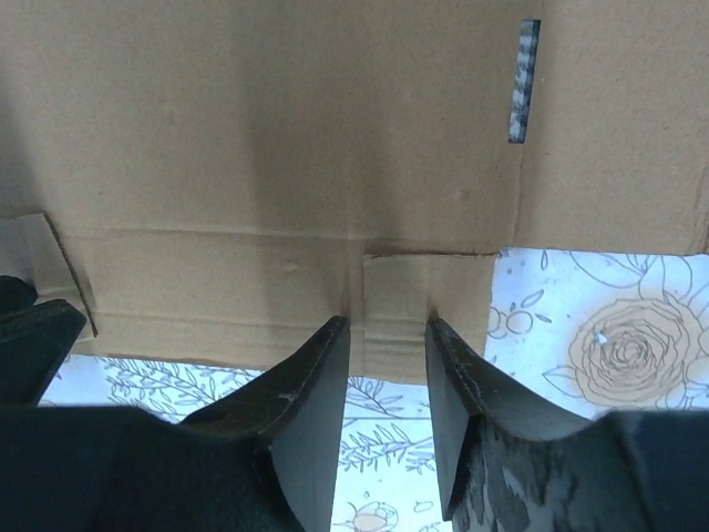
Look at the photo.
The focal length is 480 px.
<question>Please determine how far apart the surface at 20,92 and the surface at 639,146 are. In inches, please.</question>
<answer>roughly 6.8 inches</answer>
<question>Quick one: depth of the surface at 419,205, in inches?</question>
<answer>roughly 5.4 inches</answer>
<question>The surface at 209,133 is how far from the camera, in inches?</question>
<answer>roughly 5.4 inches</answer>
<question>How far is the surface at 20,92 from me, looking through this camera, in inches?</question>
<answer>roughly 5.6 inches</answer>
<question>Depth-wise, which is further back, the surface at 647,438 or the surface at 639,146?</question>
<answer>the surface at 639,146</answer>
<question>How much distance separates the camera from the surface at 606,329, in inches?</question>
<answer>roughly 5.7 inches</answer>
